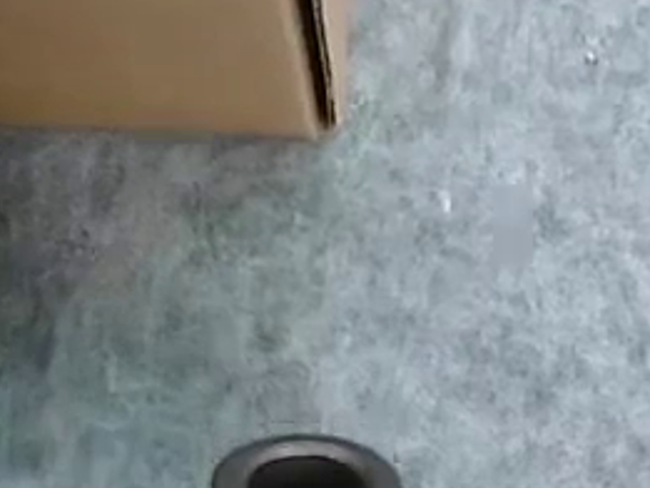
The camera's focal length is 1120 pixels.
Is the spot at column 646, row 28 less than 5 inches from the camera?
No

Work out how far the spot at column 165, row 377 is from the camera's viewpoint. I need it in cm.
17.6 centimetres

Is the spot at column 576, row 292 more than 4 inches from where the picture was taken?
Yes

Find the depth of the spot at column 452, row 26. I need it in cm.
19.1 centimetres

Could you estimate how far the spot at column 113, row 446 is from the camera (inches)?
6.8 inches

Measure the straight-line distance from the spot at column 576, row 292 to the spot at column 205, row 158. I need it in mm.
64 millimetres

